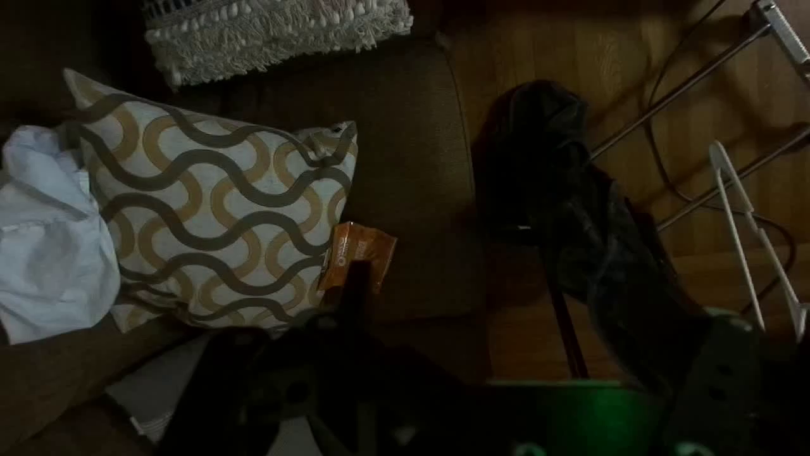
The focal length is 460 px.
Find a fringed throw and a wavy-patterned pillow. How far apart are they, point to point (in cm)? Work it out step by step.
Fringed throw: pixel (278, 38), depth ≈ 75.4 cm
Wavy-patterned pillow: pixel (215, 215), depth ≈ 76.4 cm
Gap across the image ≈ 30.7 cm
Depth gap = 76.4 - 75.4 = 1.0 cm
Total distance = √(gap across the image² + depth gap²) = √(30.7² + 1.0²) = 30.7 cm
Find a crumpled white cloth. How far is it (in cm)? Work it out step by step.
Position in the image: (50, 234)
Edge pixels: (60, 135), (60, 334)
Apparent size = 334 - 135 = 199 px
Physical size ≈ 32.6 cm
Distance from the camera = focal length × physical size / apparent size = 460 × 32.6 / 199 = 75.4 cm
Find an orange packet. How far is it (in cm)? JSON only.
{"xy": [370, 244], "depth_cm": 89.2}
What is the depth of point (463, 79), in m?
1.225
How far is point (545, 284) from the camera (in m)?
1.356
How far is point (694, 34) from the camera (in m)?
1.114
